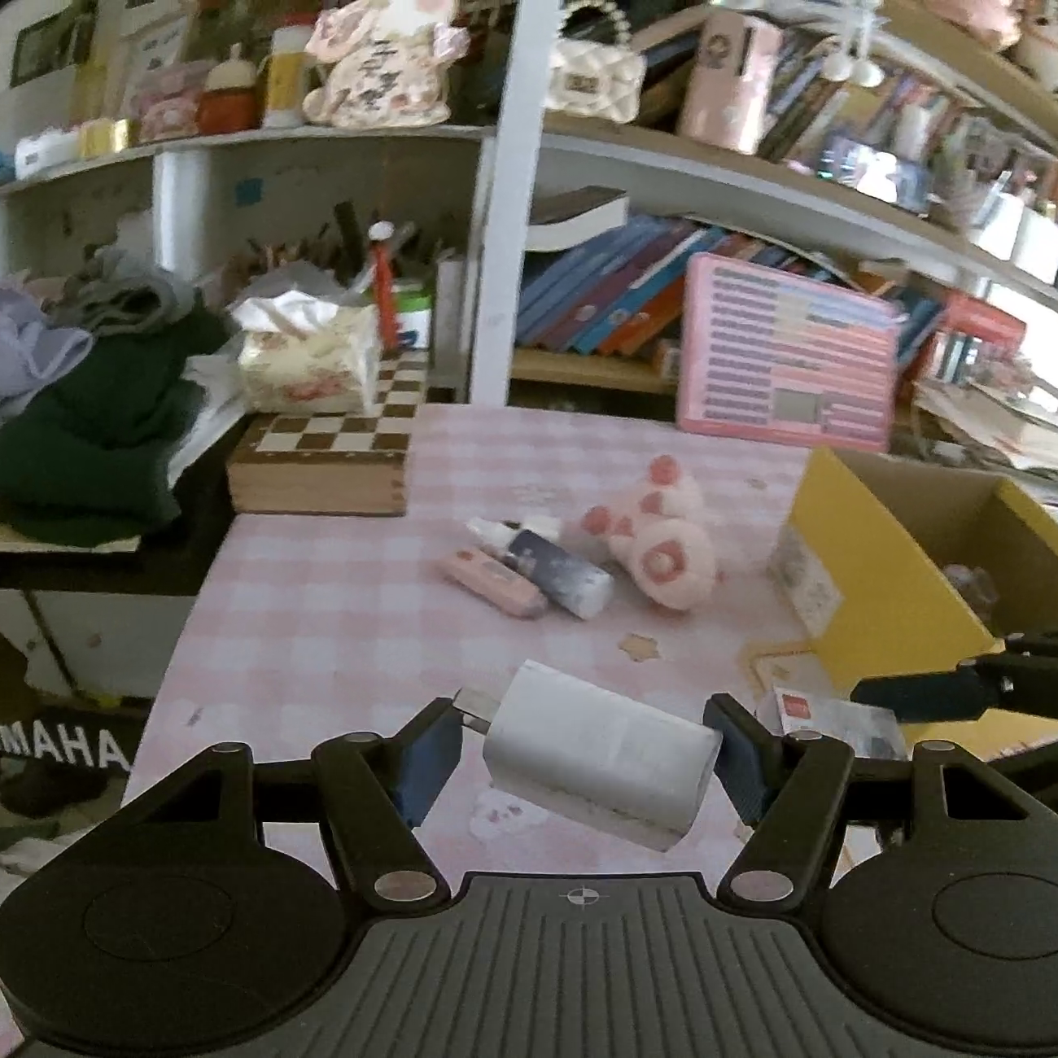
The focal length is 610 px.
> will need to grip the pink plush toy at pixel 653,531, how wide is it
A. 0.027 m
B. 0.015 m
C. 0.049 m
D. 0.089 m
D. 0.089 m
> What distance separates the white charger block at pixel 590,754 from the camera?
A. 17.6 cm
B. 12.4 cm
B. 12.4 cm
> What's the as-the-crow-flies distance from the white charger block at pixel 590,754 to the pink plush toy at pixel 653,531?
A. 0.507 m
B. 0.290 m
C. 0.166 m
B. 0.290 m
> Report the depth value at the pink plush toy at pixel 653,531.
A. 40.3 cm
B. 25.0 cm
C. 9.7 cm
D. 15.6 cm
A. 40.3 cm
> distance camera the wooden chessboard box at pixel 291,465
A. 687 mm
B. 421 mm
B. 421 mm
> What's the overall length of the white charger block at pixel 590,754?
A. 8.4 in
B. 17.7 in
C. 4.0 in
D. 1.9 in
D. 1.9 in
